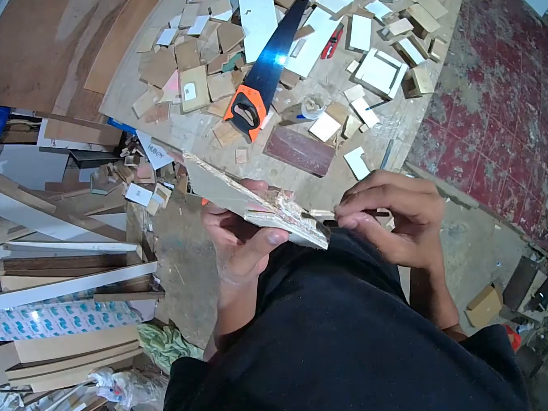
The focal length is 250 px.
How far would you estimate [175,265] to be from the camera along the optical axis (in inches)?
65.18

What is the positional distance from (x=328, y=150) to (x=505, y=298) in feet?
7.198

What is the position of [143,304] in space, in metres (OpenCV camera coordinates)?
(-1.011, 0.745, 1.623)

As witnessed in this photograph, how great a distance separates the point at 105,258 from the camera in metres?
1.415

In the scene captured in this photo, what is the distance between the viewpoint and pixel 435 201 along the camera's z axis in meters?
0.181

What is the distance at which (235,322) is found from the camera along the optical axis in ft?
1.075

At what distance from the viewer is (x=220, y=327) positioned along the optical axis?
1.088 ft

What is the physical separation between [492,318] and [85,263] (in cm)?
316.1

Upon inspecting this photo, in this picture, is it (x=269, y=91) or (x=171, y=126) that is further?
(x=171, y=126)

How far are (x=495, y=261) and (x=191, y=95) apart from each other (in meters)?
2.285

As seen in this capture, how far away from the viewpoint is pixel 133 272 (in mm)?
1487

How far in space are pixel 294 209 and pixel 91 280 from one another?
5.245ft

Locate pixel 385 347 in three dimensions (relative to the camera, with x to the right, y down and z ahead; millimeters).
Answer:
(120, 156, 222)

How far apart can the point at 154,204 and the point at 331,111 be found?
1.353 metres

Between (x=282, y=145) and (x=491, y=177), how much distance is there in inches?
59.67

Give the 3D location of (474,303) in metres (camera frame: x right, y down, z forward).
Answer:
(1.604, 0.786, 1.425)

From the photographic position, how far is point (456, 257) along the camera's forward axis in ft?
4.645

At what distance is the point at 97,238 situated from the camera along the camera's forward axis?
1.355m

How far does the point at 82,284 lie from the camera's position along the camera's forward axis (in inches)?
44.97

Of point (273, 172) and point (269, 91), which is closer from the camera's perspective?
point (269, 91)
